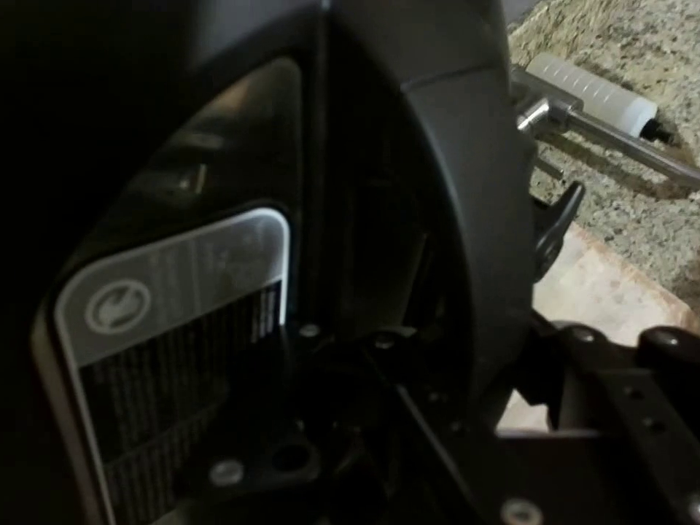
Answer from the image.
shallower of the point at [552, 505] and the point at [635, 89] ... point at [552, 505]
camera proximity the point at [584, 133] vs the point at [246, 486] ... point at [246, 486]
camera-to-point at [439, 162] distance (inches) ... 4.4
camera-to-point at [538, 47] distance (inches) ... 27.9
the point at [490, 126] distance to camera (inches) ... 4.6
